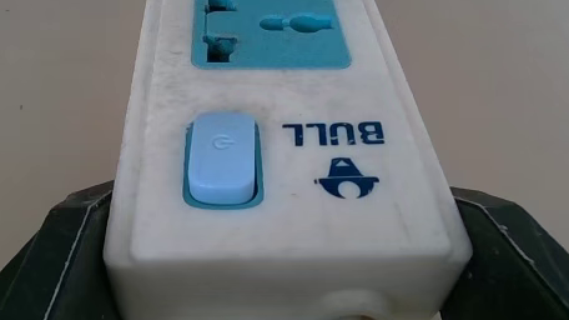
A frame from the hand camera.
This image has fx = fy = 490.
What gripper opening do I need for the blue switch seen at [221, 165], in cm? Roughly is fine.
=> About 1cm across.
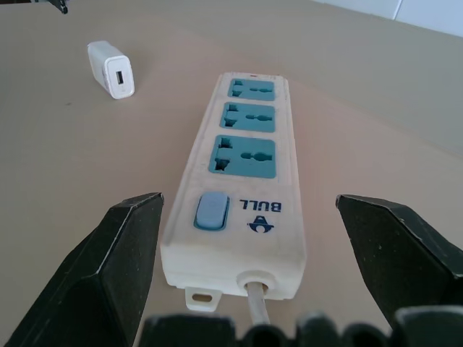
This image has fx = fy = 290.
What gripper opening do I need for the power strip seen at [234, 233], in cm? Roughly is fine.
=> About 6cm across.
